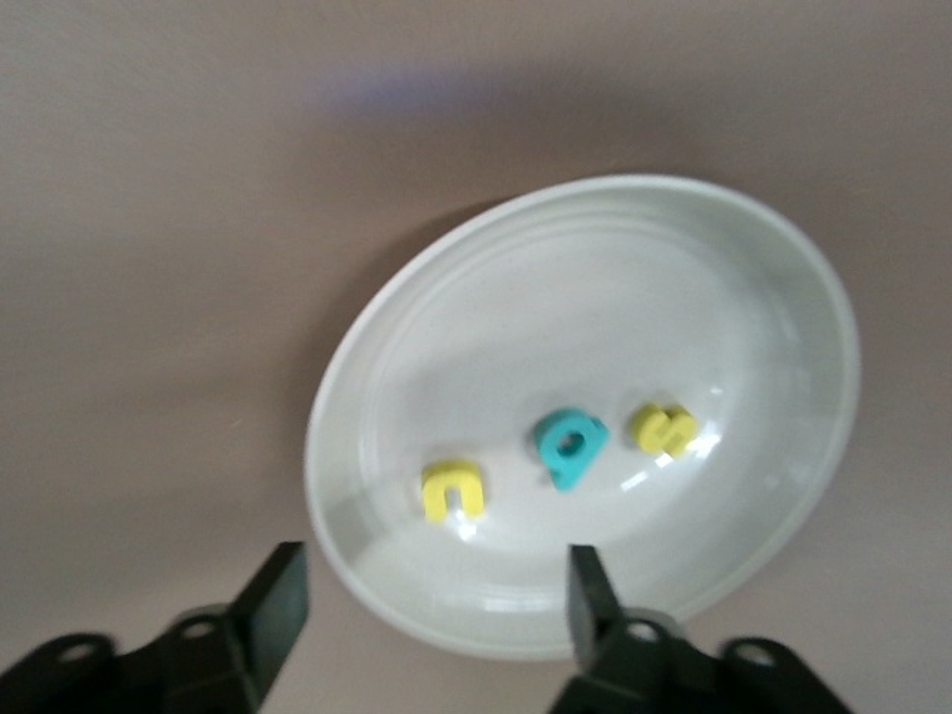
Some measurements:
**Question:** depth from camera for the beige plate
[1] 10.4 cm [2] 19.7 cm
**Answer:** 2

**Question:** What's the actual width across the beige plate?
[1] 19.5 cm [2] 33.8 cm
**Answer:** 1

